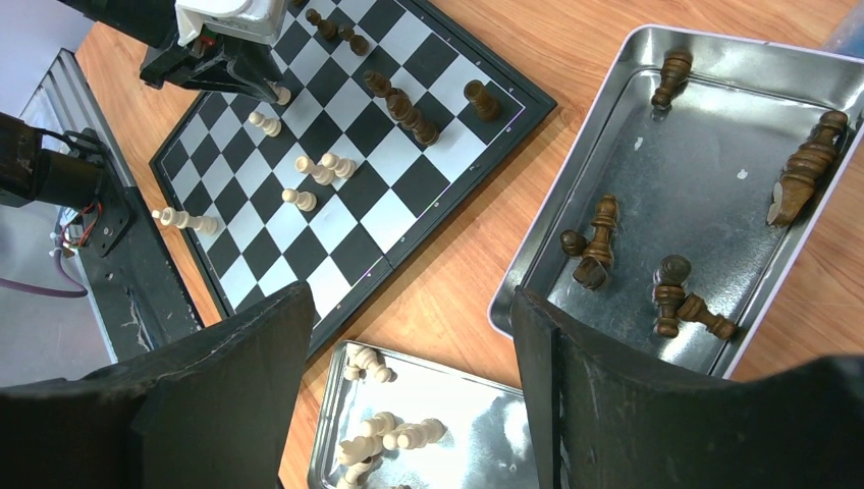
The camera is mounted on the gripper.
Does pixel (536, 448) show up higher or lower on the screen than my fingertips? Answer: lower
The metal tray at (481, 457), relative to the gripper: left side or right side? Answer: right
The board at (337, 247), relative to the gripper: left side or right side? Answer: left
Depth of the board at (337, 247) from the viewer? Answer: 0.343 m
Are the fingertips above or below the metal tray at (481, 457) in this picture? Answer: above
